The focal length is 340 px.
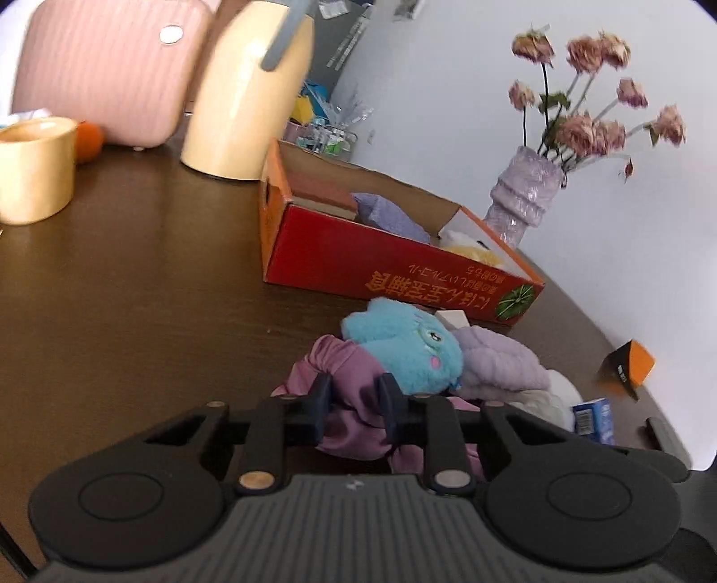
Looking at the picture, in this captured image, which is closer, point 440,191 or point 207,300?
point 207,300

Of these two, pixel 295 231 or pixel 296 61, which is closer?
pixel 295 231

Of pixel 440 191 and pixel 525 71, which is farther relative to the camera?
pixel 440 191

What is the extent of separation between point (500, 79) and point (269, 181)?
1.18 meters

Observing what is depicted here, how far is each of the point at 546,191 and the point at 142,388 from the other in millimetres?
750

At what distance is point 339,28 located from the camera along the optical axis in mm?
2203

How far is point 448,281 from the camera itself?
316 mm

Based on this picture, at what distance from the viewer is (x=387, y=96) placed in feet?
5.69

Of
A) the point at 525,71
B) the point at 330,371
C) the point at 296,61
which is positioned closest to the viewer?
the point at 330,371

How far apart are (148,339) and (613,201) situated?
0.93 meters

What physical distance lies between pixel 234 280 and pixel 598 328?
0.76 m

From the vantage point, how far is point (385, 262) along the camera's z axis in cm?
28.0

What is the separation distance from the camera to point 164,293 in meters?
0.21

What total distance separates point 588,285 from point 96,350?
908 millimetres

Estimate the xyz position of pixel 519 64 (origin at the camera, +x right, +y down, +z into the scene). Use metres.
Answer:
(0.604, -0.868, 0.904)

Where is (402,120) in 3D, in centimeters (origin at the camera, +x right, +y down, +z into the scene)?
(24.1, -93.7, 156.7)

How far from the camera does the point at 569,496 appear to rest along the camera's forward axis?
45 millimetres

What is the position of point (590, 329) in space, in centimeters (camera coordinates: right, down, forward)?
(50.2, 6.3, 58.9)

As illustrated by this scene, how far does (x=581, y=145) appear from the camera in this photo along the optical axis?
434mm

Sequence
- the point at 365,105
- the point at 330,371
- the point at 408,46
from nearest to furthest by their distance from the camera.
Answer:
1. the point at 330,371
2. the point at 408,46
3. the point at 365,105

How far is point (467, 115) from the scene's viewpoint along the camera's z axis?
1.16 m

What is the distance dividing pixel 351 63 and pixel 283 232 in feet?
9.45

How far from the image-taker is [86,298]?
170 millimetres
